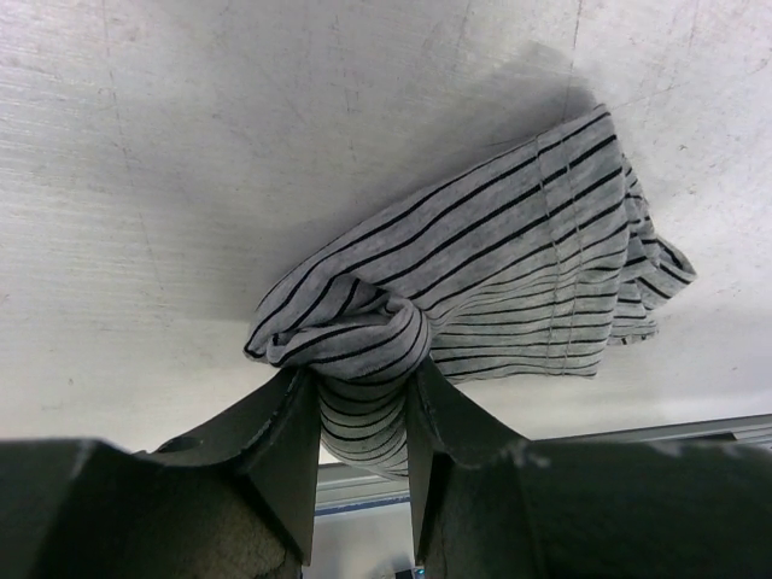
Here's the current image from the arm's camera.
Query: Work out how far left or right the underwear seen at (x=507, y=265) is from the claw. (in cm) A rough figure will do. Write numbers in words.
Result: Right: three centimetres
